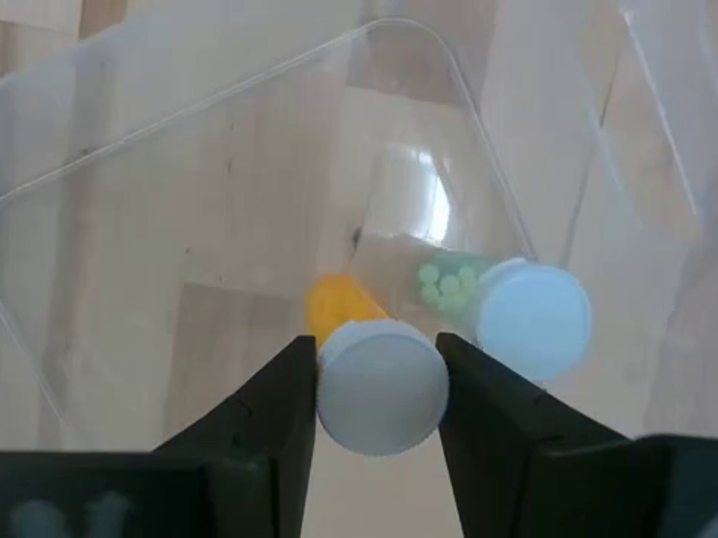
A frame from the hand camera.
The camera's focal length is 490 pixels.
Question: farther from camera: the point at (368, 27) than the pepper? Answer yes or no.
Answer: No pepper in view, so I can't say.

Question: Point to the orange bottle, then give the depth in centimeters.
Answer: (373, 372), 9.3 cm

